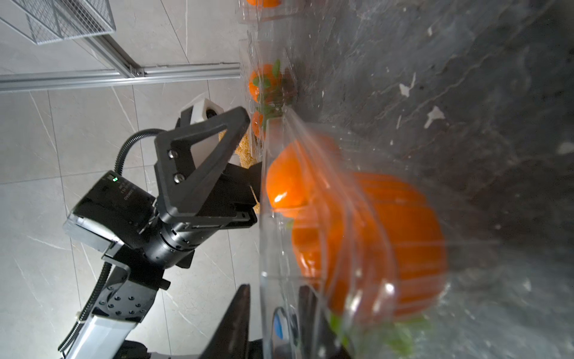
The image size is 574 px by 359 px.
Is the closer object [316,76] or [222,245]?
[316,76]

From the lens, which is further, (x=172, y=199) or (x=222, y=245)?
(x=222, y=245)

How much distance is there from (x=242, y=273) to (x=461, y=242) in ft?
2.423

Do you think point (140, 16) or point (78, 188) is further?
point (78, 188)

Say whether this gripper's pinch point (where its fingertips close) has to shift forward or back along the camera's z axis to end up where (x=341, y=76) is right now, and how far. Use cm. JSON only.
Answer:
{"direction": "forward", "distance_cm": 8.5}

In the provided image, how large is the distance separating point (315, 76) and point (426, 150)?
16.0 centimetres

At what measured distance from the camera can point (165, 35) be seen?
0.541 m

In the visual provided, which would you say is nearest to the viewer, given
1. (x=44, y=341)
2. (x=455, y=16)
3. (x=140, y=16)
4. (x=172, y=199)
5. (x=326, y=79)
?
(x=455, y=16)

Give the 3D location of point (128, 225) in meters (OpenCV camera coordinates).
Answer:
(-0.145, 0.042, 0.198)

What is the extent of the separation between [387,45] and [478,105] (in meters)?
0.066

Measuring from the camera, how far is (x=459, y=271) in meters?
0.100

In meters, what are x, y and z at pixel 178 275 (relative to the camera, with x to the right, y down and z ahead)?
(-0.346, 0.314, 0.711)

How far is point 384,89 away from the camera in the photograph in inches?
5.19

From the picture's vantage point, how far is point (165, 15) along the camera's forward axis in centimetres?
47.7

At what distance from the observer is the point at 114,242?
0.648 ft

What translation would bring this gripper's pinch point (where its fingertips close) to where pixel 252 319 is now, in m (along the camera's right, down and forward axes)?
(-0.088, 0.432, 0.649)

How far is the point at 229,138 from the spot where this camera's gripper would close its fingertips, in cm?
9.6

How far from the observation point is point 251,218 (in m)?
0.234

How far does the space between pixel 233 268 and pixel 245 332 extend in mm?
729

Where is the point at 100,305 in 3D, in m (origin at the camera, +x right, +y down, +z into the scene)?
(-0.192, 0.128, 0.219)

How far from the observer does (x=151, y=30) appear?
520 millimetres

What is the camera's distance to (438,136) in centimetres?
10.1

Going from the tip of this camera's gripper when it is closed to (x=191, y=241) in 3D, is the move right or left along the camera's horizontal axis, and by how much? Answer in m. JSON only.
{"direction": "left", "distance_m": 0.088}

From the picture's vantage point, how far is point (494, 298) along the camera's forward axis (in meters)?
0.087

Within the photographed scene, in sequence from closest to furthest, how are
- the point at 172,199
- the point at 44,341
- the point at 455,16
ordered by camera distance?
the point at 455,16 → the point at 172,199 → the point at 44,341

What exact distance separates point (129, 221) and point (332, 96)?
23.2 centimetres

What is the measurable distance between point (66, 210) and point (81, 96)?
0.362 meters
